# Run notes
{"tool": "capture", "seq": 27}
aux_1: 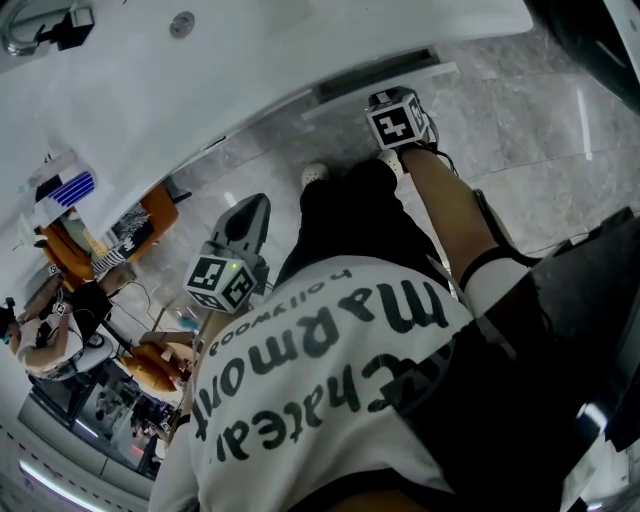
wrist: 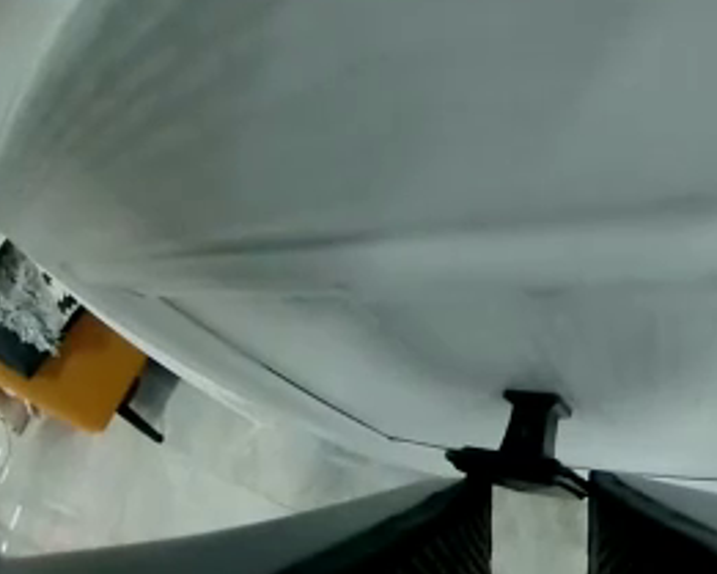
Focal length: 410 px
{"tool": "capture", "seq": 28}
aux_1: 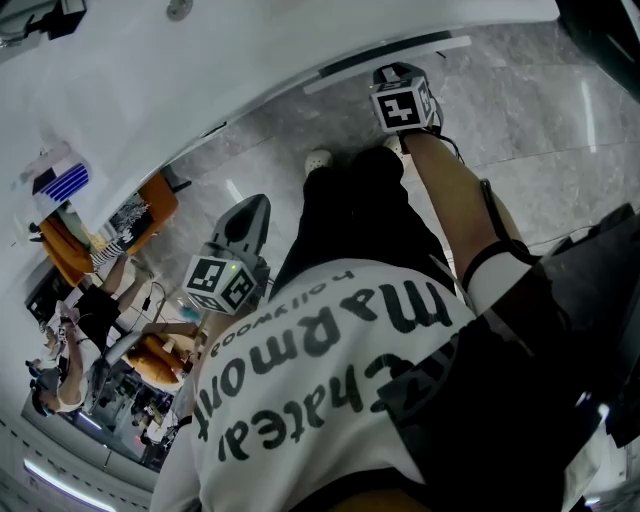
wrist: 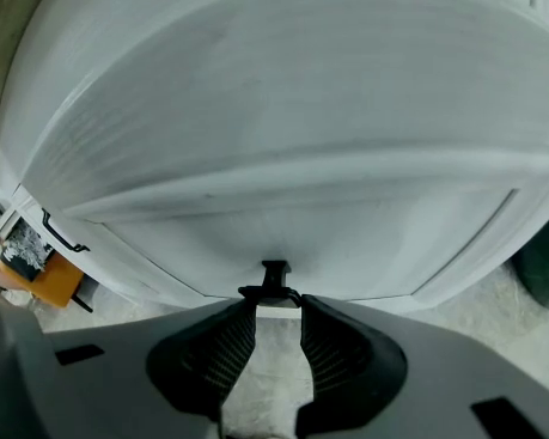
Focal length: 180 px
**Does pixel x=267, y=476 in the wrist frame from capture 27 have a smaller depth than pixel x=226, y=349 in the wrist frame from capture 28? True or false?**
false

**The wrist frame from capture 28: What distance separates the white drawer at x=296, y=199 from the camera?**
0.075 m

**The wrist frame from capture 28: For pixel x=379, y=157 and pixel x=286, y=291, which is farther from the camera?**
pixel x=286, y=291

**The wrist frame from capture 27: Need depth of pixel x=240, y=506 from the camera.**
0.874 m

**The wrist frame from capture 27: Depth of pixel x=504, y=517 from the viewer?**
0.537 m

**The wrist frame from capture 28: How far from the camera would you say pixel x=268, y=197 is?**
0.076 m

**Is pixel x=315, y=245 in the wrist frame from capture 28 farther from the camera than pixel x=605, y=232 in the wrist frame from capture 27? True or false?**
true

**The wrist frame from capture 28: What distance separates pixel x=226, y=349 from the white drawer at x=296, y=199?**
0.080 m

